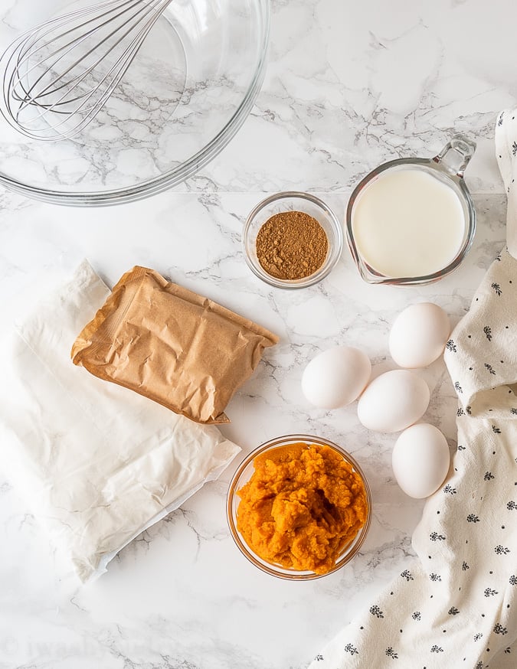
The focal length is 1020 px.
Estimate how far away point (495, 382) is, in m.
0.770
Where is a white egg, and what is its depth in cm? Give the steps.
Location: (420, 460)
Edges: (417, 498), (423, 422)
Size in pixels = sqrt((423 - 417)^2 + (498 - 422)^2) = 76 px
True size ≈ 5.7 cm
Distance = focal length * true size / size in pixels = 1020 * 5.7 / 76 = 76.5 cm
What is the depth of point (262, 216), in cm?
81.3
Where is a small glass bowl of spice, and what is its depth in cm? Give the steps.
Location: (292, 239)
Edges: (244, 249), (342, 230)
Size in pixels = sqrt((342 - 244)^2 + (249 - 230)^2) = 100 px
True size ≈ 7.8 cm
Distance = focal length * true size / size in pixels = 1020 * 7.8 / 100 = 79.6 cm
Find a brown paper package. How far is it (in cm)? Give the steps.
Location: (171, 346)
Edges: (88, 323), (252, 370)
Size in pixels = sqrt((252 - 88)^2 + (370 - 323)^2) = 171 px
True size ≈ 13.2 cm
Distance = focal length * true size / size in pixels = 1020 * 13.2 / 171 = 78.7 cm
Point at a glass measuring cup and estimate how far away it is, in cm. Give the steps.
Location: (413, 217)
Edges: (364, 280), (472, 142)
Size in pixels = sqrt((472 - 364)^2 + (280 - 142)^2) = 175 px
True size ≈ 13.3 cm
Distance = focal length * true size / size in pixels = 1020 * 13.3 / 175 = 77.5 cm
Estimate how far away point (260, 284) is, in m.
0.810
